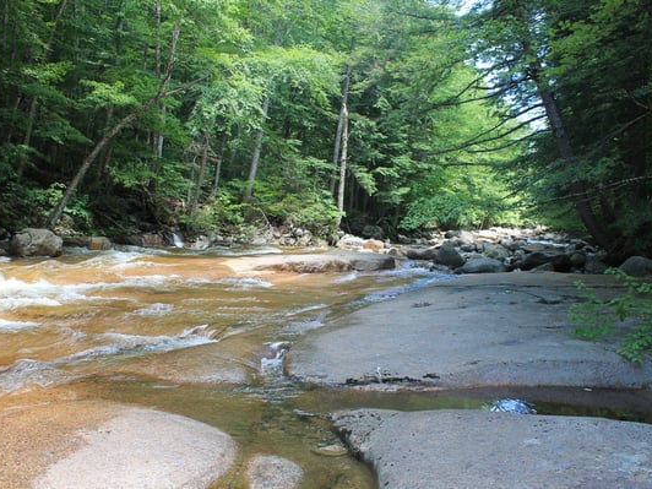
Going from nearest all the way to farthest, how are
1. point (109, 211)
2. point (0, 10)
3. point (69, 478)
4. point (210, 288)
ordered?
1. point (69, 478)
2. point (210, 288)
3. point (0, 10)
4. point (109, 211)

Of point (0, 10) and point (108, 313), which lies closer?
point (108, 313)

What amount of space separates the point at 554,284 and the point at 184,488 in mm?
6408

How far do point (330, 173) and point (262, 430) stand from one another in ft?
71.8

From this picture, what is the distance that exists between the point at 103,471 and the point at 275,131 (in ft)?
71.2

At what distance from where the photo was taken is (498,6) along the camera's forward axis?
919 centimetres

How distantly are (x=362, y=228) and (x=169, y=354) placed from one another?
2220 cm

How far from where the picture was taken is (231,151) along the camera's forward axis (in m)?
22.4

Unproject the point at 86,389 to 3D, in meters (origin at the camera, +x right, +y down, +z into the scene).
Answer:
(-1.71, 1.03, 3.21)

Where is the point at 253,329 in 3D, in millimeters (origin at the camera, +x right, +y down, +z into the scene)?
(-825, 959, 5055)

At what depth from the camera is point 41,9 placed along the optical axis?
42.6 feet

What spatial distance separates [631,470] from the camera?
5.84 ft

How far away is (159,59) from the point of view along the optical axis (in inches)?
565

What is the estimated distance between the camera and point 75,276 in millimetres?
7992

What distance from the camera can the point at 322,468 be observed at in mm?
2167

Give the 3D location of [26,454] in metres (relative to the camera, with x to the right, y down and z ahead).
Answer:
(-1.36, 0.95, 2.04)

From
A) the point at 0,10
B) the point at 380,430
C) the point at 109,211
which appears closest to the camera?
the point at 380,430

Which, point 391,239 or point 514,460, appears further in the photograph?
point 391,239

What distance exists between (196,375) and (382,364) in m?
1.48

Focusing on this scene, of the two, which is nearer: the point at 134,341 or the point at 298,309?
the point at 134,341

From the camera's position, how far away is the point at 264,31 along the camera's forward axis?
20.6 meters

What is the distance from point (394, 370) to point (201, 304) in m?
3.62

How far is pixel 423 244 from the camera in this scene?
2348 centimetres
